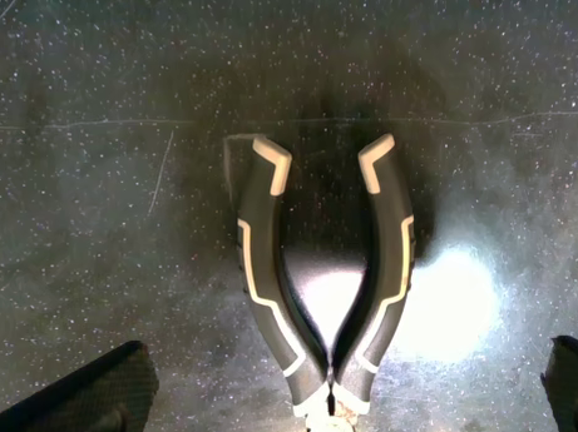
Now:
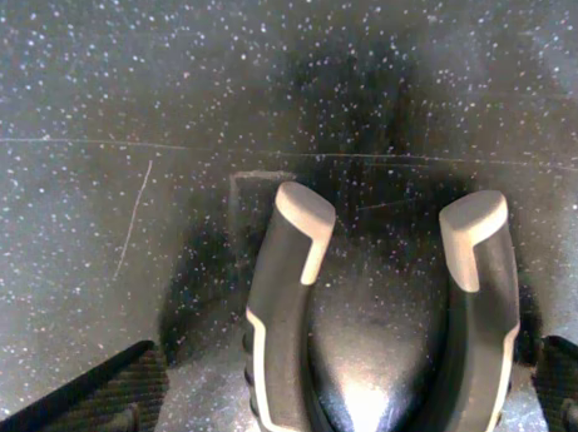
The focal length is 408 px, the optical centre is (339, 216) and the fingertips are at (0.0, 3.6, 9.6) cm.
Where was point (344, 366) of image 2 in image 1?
[307, 269]
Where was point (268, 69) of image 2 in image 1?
[245, 69]
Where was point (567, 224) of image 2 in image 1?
[443, 158]
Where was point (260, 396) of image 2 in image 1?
[249, 278]
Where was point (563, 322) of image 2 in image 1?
[451, 226]
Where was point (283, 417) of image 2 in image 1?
[265, 292]
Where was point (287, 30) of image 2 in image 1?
[255, 45]
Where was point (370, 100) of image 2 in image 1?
[308, 85]
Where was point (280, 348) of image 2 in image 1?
[261, 242]
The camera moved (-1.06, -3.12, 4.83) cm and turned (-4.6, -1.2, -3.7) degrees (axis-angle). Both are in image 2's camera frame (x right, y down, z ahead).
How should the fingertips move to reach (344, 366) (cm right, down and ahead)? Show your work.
In image 1: (307, 269)
Lens distortion: small
With the camera's turn undone = (307, 269) rotated by (4.6, 1.2, 3.7) degrees = (314, 234)
Disparity in y = 234 - 366 = -132 px
Pixels from centre = 234 - 216 = 18 px
Depth = (focal length * move down - pixels from centre * move ahead) / disparity = (408 * (-3.12) - 18 * 4.83) / (-132) = (-1272.96 - 86.94) / (-132) = -1359.9 / (-132) = 10.3 cm
Right of the camera = (x - centre x) * depth / focal length = (344 - 339) * 10.3 / 408 = 0.1 cm
Down from the camera = (y - centre y) * depth / focal length = (366 - 216) * 10.3 / 408 = 3.8 cm
Offset = (right, down, depth) - fingertips = (0.1, 3.8, 10.3) - (0.0, 3.6, 9.6) = (0.1, 0.2, 0.7) cm
Between the fingers? yes
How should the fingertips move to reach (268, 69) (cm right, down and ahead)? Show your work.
In image 1: (245, 69)
Lens distortion: small
With the camera's turn undone = (245, 69) rotated by (4.6, 1.2, 3.7) degrees = (262, 26)
Disparity in y = 26 - 69 = -43 px
Pixels from centre = 26 - 216 = -190 px
Depth = (focal length * move down - pixels from centre * move ahead) / disparity = (408 * (-3.12) - (-190) * 4.83) / (-43) = (-1272.96 - (-917.7)) / (-43) = -355.26 / (-43) = 8.3 cm
Right of the camera = (x - centre x) * depth / focal length = (268 - 339) * 8.3 / 408 = -1.4 cm
Down from the camera = (y - centre y) * depth / focal length = (69 - 216) * 8.3 / 408 = -3.0 cm
Offset = (right, down, depth) - fingertips = (-1.4, -3.0, 8.3) - (0.0, 3.6, 9.6) = (-1.4, -6.6, -1.3) cm
Between the fingers? no
